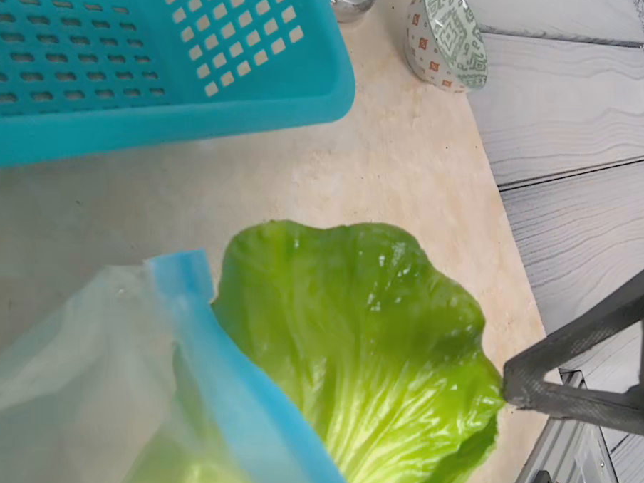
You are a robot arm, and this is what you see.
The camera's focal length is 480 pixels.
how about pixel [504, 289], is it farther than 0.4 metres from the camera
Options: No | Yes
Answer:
Yes
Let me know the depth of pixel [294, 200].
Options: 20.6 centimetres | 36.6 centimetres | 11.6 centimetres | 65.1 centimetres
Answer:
36.6 centimetres
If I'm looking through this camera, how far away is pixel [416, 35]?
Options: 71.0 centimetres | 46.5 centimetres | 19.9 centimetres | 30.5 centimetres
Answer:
46.5 centimetres
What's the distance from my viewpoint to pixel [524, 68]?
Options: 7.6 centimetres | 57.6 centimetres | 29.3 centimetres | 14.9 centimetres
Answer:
57.6 centimetres
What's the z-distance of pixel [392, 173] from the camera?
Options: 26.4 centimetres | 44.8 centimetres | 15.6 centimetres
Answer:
44.8 centimetres
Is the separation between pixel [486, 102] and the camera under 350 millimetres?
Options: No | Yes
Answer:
No
